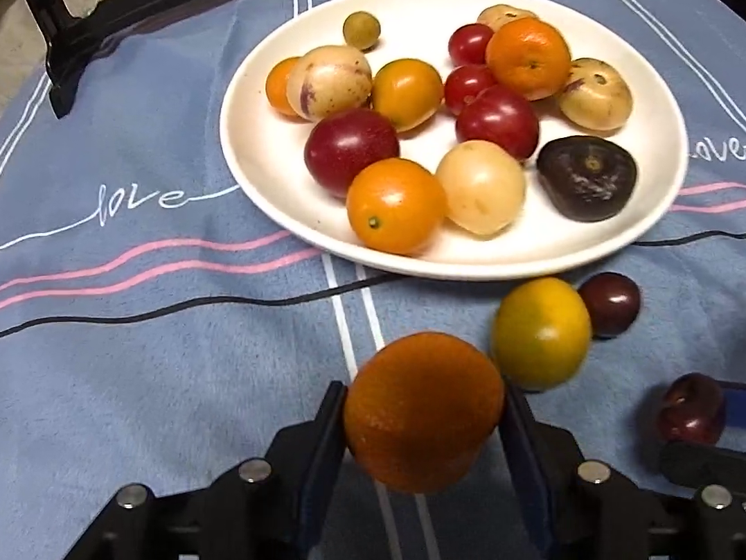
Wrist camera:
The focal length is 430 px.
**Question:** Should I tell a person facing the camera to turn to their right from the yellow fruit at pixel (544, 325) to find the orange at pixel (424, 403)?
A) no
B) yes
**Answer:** B

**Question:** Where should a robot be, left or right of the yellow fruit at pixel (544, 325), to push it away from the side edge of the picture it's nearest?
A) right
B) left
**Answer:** A

